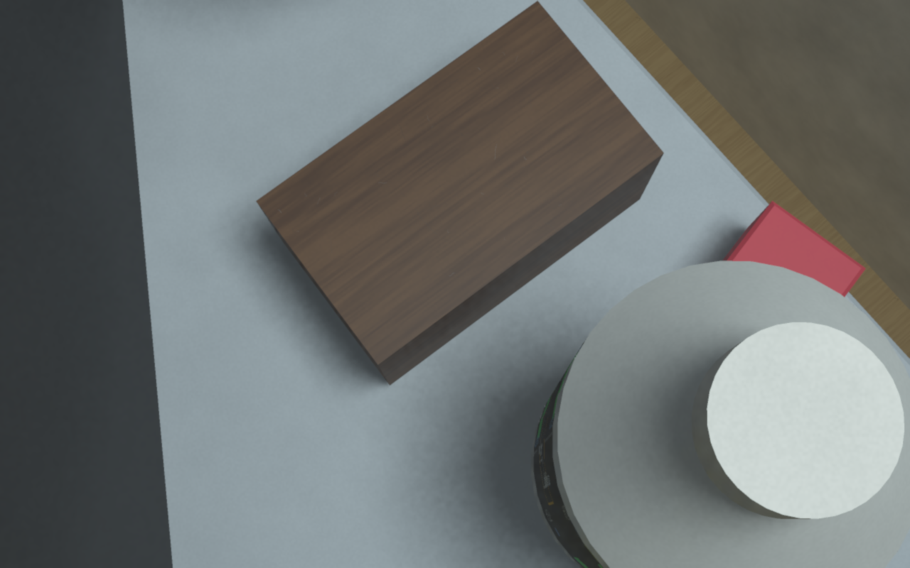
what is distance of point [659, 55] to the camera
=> around 117.9 cm
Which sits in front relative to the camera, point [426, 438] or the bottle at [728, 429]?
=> the bottle at [728, 429]
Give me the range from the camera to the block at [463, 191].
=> around 29.1 cm
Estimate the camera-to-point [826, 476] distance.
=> around 17.7 cm
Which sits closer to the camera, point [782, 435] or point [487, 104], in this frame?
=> point [782, 435]
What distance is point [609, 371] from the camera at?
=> around 21.6 cm
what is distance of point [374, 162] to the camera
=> around 29.2 cm
